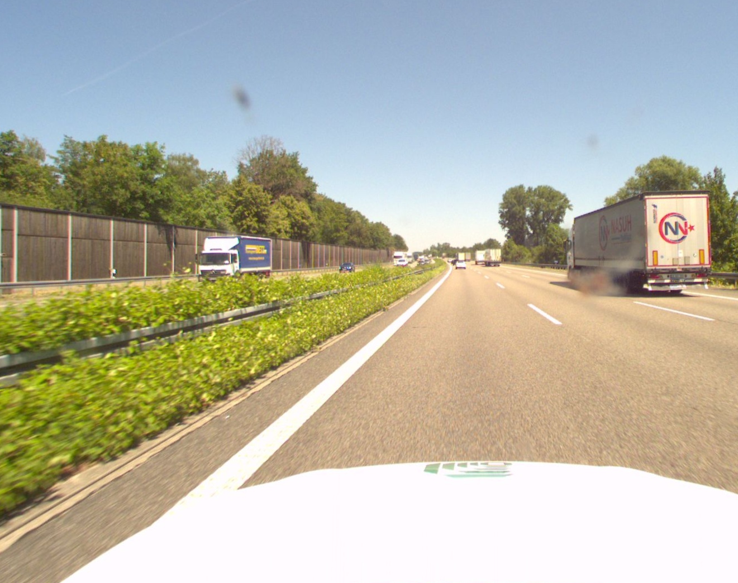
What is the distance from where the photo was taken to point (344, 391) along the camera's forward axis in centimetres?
660

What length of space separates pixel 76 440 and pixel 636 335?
9252mm

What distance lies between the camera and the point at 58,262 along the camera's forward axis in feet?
119

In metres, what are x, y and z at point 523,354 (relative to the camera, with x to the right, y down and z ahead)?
(2.50, 1.00, 8.41)

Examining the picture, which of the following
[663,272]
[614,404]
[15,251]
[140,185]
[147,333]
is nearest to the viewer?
[614,404]

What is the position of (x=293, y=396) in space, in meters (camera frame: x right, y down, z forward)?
(-0.81, 1.19, 6.61)

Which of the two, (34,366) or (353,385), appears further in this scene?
(353,385)

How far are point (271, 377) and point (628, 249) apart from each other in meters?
18.7

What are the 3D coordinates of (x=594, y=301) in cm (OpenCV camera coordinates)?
(809, 38, 1829)

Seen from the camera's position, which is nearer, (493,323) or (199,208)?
(493,323)

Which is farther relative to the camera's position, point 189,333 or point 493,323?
point 493,323

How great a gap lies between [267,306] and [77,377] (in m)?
6.01

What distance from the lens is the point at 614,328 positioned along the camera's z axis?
36.6ft

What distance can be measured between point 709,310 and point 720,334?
18.6 ft

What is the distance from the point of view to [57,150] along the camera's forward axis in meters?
66.6

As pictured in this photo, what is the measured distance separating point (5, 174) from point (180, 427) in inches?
2643

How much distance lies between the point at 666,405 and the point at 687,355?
10.3ft

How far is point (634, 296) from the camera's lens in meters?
20.5

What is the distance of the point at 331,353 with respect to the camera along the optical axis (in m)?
9.46

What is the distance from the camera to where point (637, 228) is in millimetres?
20280

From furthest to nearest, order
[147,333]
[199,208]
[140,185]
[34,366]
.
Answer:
[199,208] → [140,185] → [147,333] → [34,366]

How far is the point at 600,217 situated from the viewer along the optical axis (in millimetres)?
26083

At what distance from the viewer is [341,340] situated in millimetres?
10833
